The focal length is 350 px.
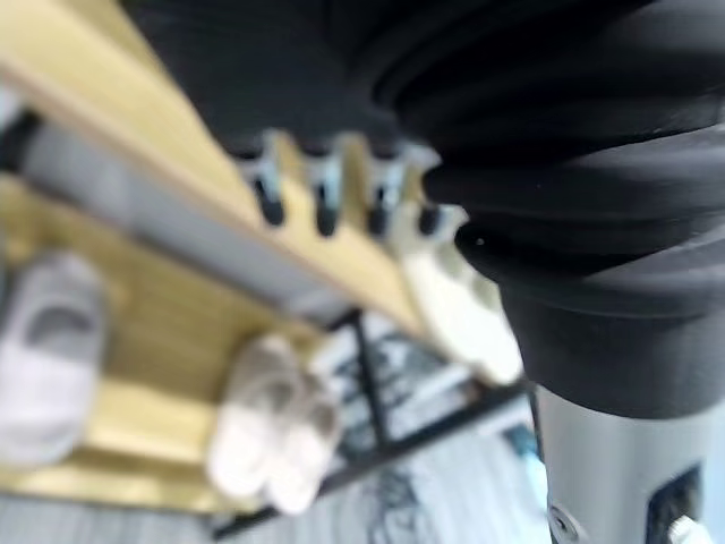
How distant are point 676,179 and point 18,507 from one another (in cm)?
77.8

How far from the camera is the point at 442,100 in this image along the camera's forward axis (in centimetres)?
6.3

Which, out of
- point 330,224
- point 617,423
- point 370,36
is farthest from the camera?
point 330,224

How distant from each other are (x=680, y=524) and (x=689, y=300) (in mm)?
95

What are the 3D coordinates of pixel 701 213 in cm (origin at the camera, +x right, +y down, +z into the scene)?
(5.9, -1.4, 6.3)

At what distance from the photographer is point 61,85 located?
0.695 ft

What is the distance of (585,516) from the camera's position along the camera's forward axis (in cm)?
10.6

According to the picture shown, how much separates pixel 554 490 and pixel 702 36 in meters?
0.12

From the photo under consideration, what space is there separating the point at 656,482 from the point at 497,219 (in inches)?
3.21

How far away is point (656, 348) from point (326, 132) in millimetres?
91

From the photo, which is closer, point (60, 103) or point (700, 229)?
point (700, 229)

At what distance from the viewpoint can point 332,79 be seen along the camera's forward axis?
0.08 metres

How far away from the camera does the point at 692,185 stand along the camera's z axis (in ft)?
0.18

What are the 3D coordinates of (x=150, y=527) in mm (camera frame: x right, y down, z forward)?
(-380, 406, 613)

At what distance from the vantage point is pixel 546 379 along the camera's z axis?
0.09 m

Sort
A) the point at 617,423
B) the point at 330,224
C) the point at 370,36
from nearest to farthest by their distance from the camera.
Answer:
1. the point at 370,36
2. the point at 617,423
3. the point at 330,224

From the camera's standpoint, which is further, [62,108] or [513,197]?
[62,108]

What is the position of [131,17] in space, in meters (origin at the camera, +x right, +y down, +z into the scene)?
(-0.047, -0.055, 0.070)

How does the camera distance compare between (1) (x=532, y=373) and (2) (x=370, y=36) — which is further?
(1) (x=532, y=373)

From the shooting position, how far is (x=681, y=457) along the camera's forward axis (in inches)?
3.52

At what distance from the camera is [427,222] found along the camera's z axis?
0.608 ft

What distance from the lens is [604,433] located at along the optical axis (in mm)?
90

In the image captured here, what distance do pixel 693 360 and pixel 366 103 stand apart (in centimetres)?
8.9
